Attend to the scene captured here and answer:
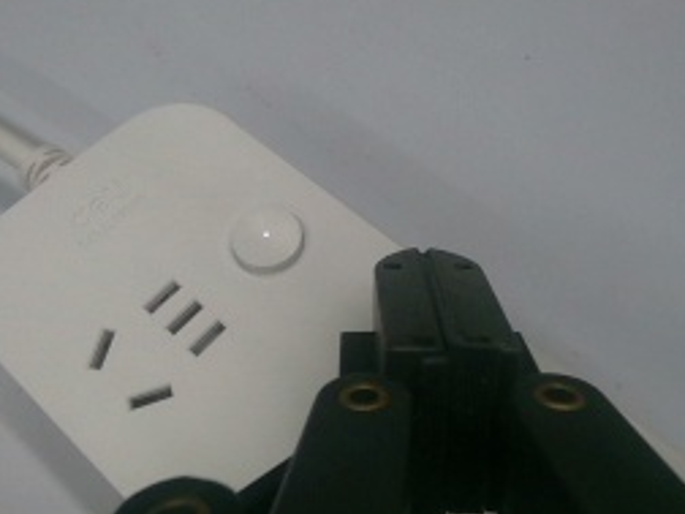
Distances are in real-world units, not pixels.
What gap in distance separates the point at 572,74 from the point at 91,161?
0.458ft

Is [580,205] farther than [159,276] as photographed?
Yes

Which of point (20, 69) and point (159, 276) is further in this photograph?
point (20, 69)

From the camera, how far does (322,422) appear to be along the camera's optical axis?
0.216 ft

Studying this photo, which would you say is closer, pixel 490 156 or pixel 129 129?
pixel 129 129

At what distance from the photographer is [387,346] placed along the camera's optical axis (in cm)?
7.3

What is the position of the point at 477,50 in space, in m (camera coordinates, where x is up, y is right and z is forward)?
(0.065, 0.042, 0.185)

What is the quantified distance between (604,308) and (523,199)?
1.41 inches

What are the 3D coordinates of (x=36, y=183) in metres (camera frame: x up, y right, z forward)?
(0.017, -0.070, 0.137)

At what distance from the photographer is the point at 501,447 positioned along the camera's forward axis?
0.072 m

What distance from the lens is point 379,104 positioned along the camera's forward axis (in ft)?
0.574

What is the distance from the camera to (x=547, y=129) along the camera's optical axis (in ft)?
0.558

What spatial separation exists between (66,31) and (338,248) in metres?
0.133

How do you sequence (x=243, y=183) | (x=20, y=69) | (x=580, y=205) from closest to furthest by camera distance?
1. (x=243, y=183)
2. (x=580, y=205)
3. (x=20, y=69)

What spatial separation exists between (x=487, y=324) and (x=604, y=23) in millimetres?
156

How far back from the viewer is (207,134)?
0.131m

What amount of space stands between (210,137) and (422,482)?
0.286 ft

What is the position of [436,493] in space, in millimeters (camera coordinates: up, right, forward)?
(-31, 12, 76)

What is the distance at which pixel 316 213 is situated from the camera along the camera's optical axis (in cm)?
12.2

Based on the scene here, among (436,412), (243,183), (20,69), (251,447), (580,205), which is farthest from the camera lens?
(20,69)

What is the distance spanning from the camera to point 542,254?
0.152 metres

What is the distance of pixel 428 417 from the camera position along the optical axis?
74 mm
